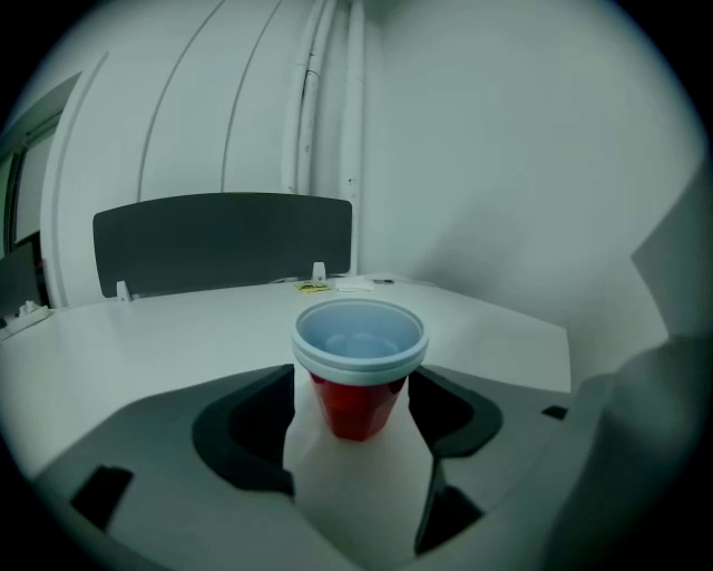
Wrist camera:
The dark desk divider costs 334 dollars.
Question: Are the camera and the spot at pixel (284, 358) more than 24 cm apart? Answer in JSON.
Answer: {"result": false}

Question: Checking: how far is the spot at pixel (284, 358) from the red paper cup at (359, 336) in cm? Answer in JSON.
Answer: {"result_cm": 12.4}

Question: Length of the straight line joining the spot at pixel (333, 320) and the spot at pixel (280, 200) in cm? Answer in JSON.
Answer: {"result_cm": 43.5}

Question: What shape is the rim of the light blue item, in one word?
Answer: Round

Question: Guess how far the spot at pixel (348, 321) is from the lens. Measure in cm. Answer in JSON.
Answer: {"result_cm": 10.0}

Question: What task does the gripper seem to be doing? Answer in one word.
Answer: Grasping

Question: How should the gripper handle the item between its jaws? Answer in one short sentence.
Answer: Grip it gently around the sides so that it doesn't get crushed.

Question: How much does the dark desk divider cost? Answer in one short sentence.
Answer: It costs 334 dollars.

